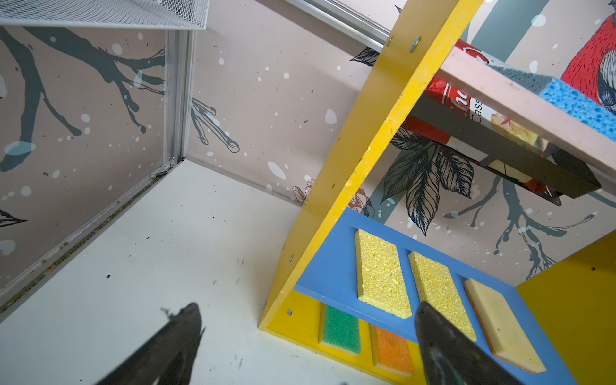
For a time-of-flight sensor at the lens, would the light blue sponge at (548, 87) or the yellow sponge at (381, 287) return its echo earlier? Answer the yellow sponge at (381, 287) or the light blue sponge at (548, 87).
The light blue sponge
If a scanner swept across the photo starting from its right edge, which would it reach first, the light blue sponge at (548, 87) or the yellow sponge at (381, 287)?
The light blue sponge
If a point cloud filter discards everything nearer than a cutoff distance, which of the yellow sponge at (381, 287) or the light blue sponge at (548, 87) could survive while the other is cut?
The yellow sponge
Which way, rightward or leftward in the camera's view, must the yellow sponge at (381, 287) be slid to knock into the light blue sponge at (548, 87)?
Rightward
